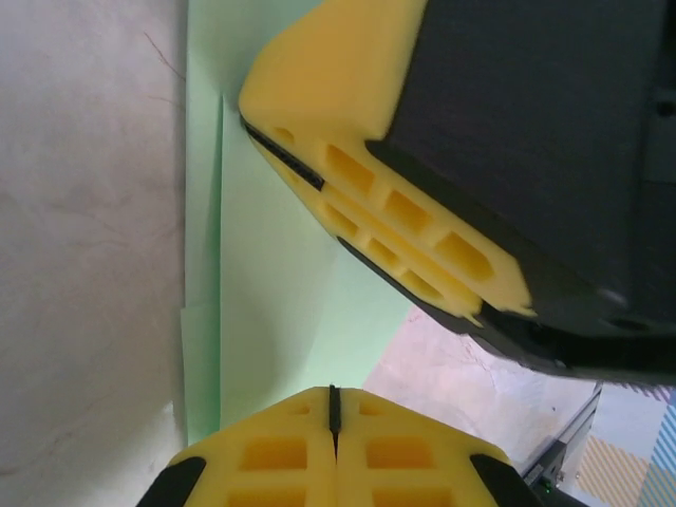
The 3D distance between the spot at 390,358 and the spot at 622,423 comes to 25 inches.
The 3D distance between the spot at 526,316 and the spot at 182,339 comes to 3 inches.
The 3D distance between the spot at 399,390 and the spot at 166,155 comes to 5 inches.
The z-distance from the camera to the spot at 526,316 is 3 inches.
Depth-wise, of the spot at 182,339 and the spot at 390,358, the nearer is the spot at 182,339.
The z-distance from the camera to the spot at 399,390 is 6 inches.
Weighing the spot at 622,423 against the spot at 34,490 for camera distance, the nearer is the spot at 34,490.
